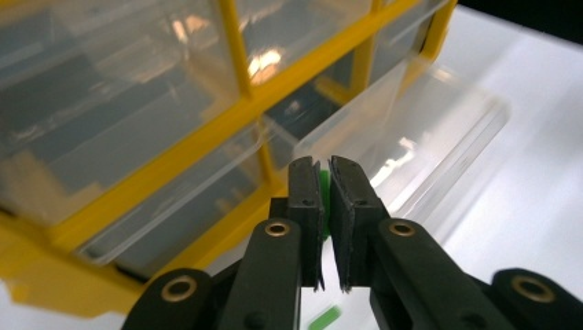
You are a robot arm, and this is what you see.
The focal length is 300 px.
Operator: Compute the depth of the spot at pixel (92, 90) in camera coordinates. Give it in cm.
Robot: ~11.5 cm
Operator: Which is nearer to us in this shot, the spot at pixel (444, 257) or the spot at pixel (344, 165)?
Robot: The spot at pixel (444, 257)
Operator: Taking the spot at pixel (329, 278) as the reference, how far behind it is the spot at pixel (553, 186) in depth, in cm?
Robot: ~3.4 cm
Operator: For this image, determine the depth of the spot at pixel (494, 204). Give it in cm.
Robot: ~25.7 cm
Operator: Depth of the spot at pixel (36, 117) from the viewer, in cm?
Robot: ~10.7 cm
